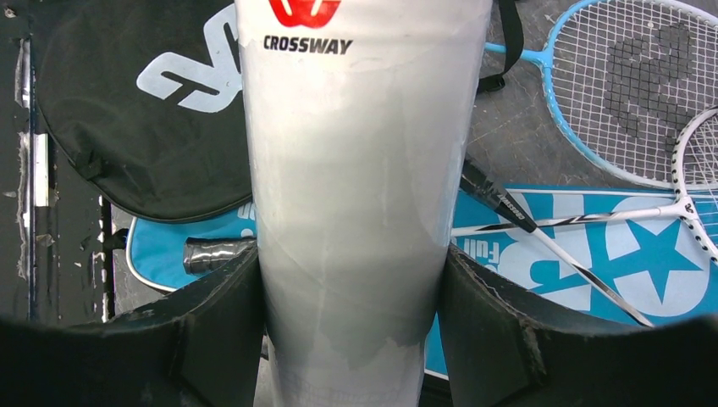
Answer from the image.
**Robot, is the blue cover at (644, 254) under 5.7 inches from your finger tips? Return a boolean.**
False

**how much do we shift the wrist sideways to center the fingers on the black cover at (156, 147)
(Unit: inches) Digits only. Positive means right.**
-6.4

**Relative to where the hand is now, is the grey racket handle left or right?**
left

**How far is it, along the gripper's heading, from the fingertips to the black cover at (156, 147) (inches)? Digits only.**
5.6

